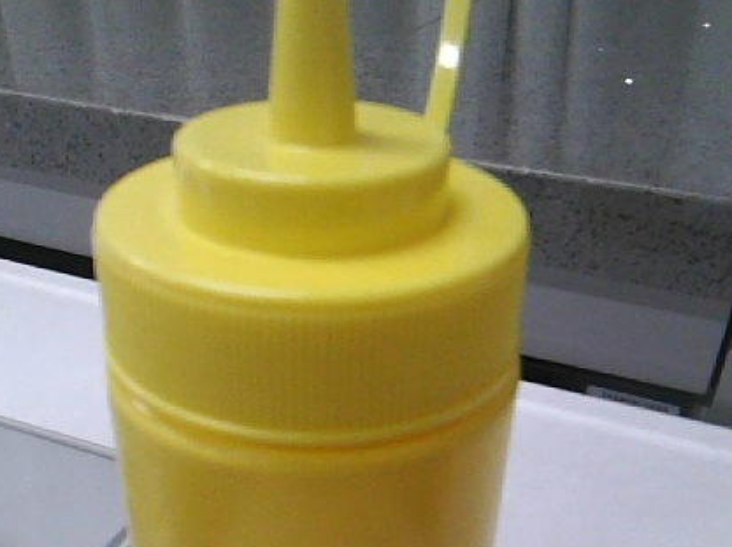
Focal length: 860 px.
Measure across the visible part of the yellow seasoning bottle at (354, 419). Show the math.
Real size ≈ 5.4 cm
Endpoints: (116, 419), (508, 419)
Size in the image = 508 - 116 = 392 px
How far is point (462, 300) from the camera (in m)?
0.10
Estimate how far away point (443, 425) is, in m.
0.11
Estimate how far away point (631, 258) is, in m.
0.33
